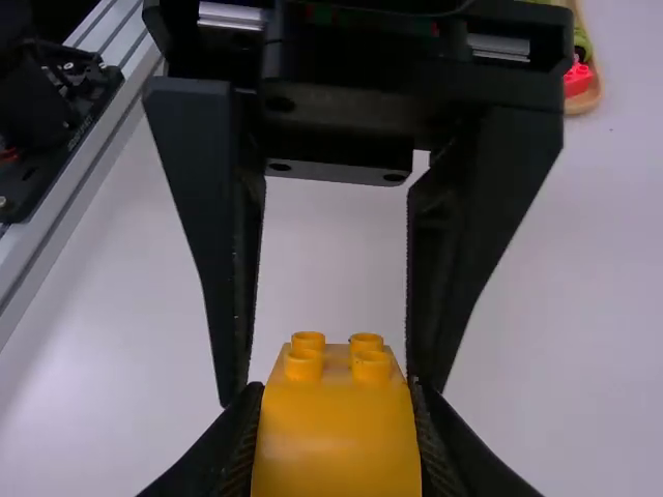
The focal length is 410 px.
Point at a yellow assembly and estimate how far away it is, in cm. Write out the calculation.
Pixel: (337, 432)
Edges: (260, 414), (412, 414)
Size in the image = 412 - 260 = 152 px
Actual size ≈ 3.0 cm
Depth = focal length × actual size / size in the image = 410 × 3.0 / 152 = 8.1 cm
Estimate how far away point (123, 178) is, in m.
0.399
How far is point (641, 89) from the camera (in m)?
0.388
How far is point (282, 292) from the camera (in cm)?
31.0
